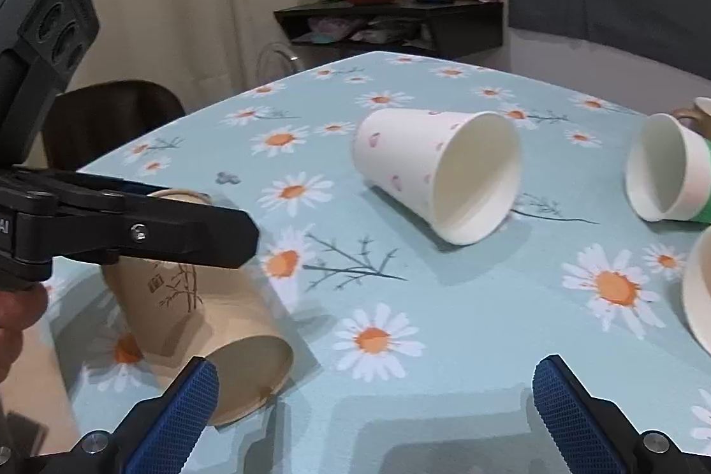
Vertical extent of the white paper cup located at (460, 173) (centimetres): 6.8
